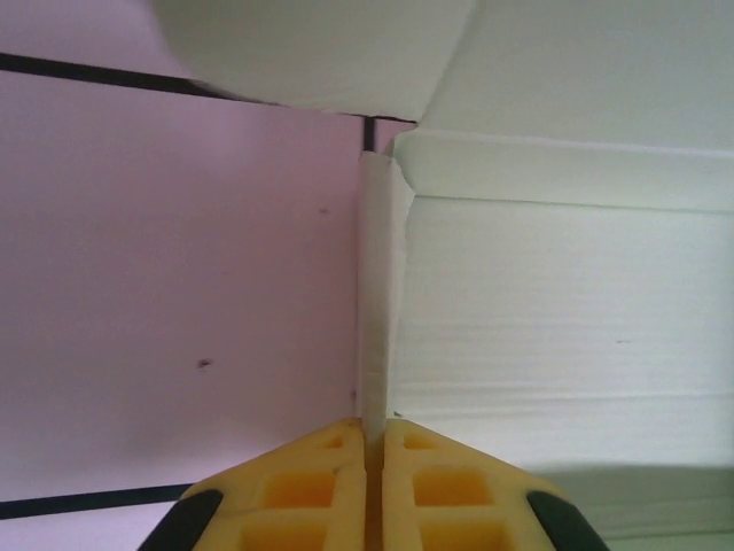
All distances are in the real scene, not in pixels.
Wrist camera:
Straight-line distance, the spot at pixel (85, 235) to the spot at pixel (405, 487): 9.1 cm.
Of the spot at pixel (405, 487) and the spot at pixel (43, 76), the one in front from the camera's view is the spot at pixel (405, 487).
The camera sees the spot at pixel (302, 310) at a depth of 12.0 cm.
Seen from the camera, the spot at pixel (354, 365) lies at a depth of 12.4 cm.
The spot at pixel (170, 480) appears at a camera distance of 11.0 cm.
